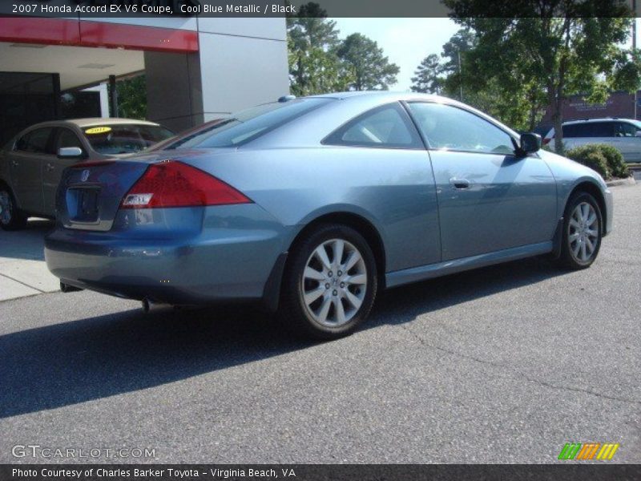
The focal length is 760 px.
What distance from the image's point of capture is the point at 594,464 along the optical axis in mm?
2918

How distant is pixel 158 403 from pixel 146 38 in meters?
8.87

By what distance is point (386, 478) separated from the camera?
2.83 metres

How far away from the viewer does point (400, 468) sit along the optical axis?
114 inches

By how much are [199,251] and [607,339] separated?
2.45 m

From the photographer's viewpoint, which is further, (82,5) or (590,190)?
(82,5)

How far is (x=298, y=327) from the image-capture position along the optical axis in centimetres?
447

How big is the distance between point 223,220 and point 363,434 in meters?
1.47

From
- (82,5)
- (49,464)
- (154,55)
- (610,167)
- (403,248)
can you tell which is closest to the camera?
(49,464)

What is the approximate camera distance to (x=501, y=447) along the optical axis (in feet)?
9.99

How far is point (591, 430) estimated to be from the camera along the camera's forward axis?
3.20m

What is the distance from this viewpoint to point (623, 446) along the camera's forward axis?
9.99 feet

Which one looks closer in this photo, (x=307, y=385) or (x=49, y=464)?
(x=49, y=464)

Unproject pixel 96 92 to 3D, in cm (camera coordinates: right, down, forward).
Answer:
(-575, -380, 1947)

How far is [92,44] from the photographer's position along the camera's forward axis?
11.0m

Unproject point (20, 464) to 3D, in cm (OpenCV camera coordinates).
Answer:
(-121, 90, 305)

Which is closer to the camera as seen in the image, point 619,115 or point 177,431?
point 177,431

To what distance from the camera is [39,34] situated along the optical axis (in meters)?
10.5

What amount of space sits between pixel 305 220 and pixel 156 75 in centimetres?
968

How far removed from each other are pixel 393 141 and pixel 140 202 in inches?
72.0

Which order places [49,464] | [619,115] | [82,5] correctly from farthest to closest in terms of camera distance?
1. [619,115]
2. [82,5]
3. [49,464]

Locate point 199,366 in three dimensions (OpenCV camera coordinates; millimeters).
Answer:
(-685, 712, 4277)

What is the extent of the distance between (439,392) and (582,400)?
26.0 inches
